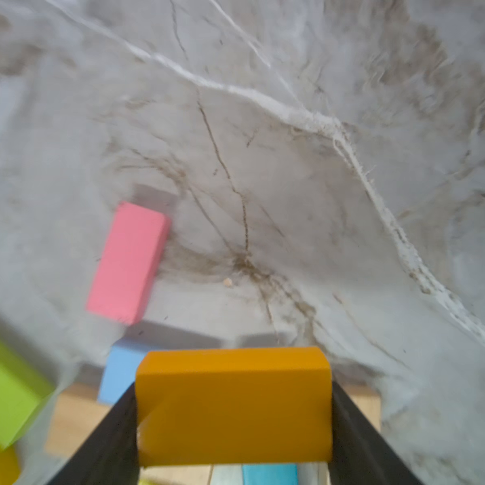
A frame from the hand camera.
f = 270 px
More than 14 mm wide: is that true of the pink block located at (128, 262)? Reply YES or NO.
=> YES
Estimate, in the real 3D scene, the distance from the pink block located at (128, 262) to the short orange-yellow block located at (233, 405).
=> 96 mm
